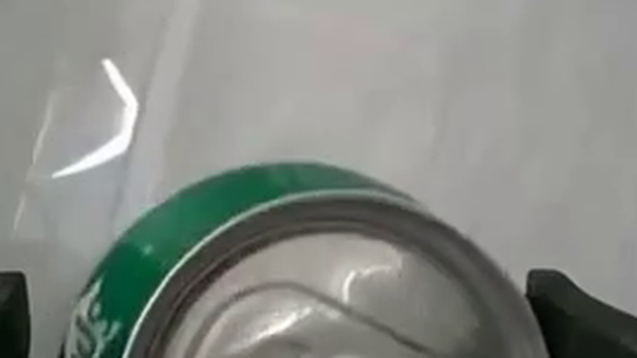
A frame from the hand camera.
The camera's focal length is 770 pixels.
how much deeper in the frame is the surface at (392, 81) than the surface at (477, 316)
In inches, please. -> The range offset of the surface at (392, 81) beyond the surface at (477, 316) is 5.9 inches.
What's the camera's distance to the surface at (222, 323), in inches? -> The distance from the camera to the surface at (222, 323) is 3.3 inches.
how far away is the surface at (468, 29) from the camera in this shot
In inches, please. -> In camera coordinates, the surface at (468, 29) has a depth of 10.1 inches.
Camera-to-surface at (369, 163) range, in inches? -> As far as I can tell, the surface at (369, 163) is 9.3 inches from the camera.
